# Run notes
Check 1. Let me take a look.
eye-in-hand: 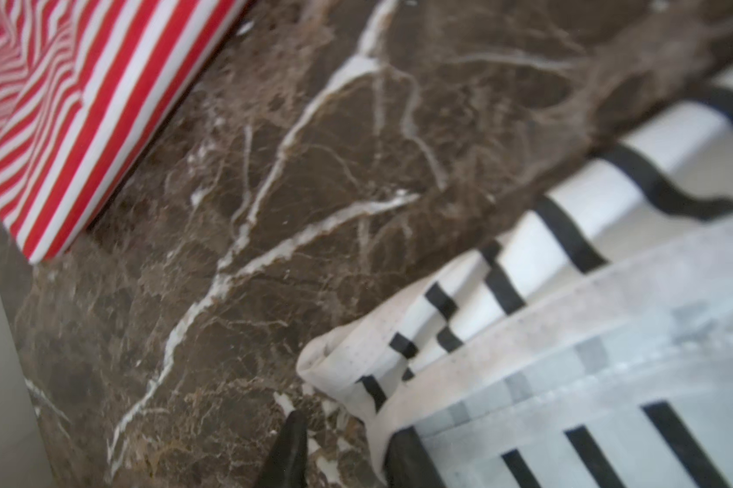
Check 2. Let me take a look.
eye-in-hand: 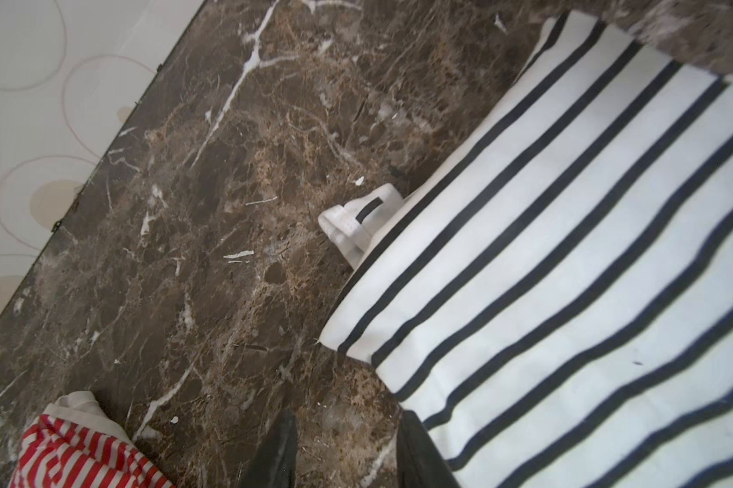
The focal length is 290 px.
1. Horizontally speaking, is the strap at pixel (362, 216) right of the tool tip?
Yes
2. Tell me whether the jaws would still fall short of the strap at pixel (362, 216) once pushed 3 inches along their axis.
Yes
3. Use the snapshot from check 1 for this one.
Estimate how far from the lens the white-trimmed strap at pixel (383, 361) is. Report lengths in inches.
4
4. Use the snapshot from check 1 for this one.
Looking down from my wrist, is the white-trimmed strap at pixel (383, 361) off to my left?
No
